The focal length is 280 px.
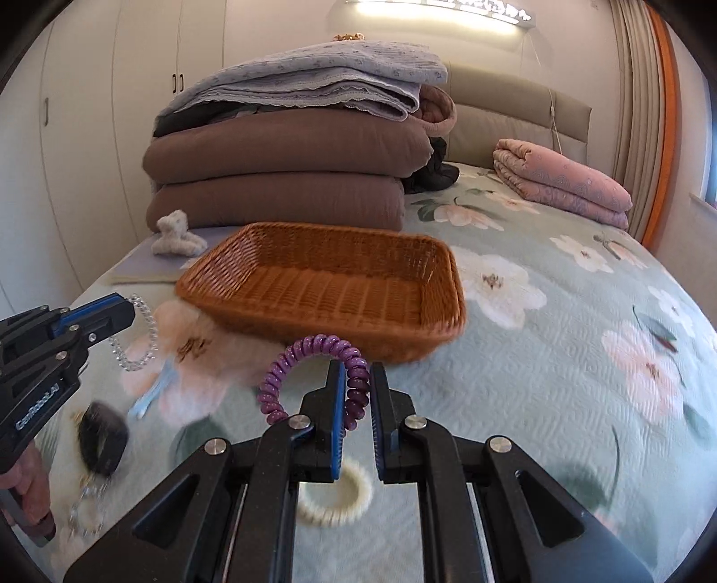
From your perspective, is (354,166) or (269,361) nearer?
(269,361)

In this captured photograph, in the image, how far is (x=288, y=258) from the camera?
0.382m

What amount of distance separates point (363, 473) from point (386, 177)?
1.573ft

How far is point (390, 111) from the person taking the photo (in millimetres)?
426

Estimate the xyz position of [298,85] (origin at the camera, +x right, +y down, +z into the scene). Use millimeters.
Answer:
(-120, -430, 427)

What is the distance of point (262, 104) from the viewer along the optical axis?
0.452m

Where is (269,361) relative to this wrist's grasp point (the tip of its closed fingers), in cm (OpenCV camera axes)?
(-8.7, 2.5, 12.6)

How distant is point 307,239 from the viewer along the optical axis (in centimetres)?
37.0

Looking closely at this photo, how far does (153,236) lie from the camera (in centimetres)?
48.0

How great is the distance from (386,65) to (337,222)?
0.336m

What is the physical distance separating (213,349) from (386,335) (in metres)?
0.187

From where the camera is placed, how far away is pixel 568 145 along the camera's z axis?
1081 mm

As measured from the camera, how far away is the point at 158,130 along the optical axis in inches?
17.17

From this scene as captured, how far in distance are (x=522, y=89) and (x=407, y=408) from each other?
5.811 feet

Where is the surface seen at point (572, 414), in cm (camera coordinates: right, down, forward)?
(21.5, 11.6, 19.3)

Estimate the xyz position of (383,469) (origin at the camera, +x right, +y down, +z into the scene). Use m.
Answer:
(0.007, 0.045, 0.063)

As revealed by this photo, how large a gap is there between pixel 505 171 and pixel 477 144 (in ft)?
0.991

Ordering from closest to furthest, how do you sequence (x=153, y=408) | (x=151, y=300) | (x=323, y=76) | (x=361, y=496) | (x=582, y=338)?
1. (x=361, y=496)
2. (x=153, y=408)
3. (x=582, y=338)
4. (x=151, y=300)
5. (x=323, y=76)

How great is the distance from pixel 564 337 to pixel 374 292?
10.27 inches

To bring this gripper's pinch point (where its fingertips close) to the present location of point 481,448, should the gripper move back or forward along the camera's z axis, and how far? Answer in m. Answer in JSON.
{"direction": "back", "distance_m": 0.065}

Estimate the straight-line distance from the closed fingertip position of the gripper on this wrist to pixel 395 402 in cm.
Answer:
4.3

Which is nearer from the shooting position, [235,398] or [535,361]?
[235,398]

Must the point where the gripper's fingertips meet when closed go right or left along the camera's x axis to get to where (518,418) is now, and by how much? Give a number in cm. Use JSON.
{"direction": "right", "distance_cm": 14.4}

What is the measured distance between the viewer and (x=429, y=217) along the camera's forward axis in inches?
23.35

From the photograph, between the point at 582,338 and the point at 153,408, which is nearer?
the point at 153,408

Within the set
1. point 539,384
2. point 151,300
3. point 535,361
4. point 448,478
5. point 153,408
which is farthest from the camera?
point 151,300

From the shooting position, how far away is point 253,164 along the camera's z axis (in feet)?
1.476
